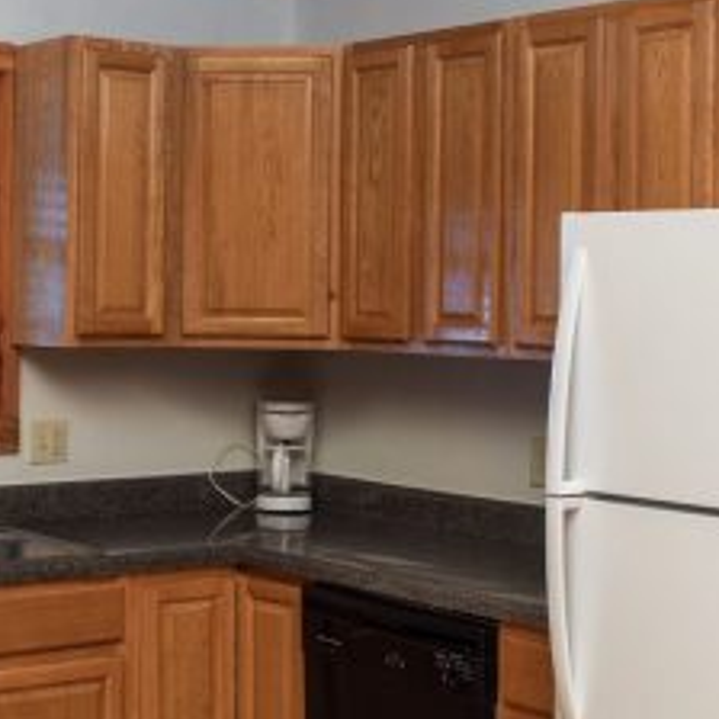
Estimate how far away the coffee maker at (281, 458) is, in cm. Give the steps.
Endpoints: (285, 400), (283, 516)
Physical size ≈ 30.0 cm
Size in pixels = √((285 - 283)² + (516 - 400)²) = 116 px
Focal length ≈ 1790 px
Depth = focal length × physical size / size in pixels = 1790 × 30.0 / 116 = 462.9 cm
